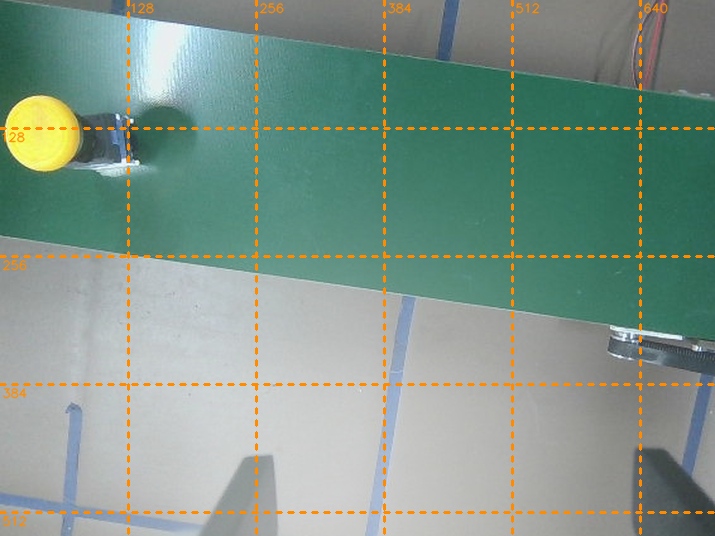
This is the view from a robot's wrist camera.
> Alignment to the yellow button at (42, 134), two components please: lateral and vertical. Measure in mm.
205 left, 102 up
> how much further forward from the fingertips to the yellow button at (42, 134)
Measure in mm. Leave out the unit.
160
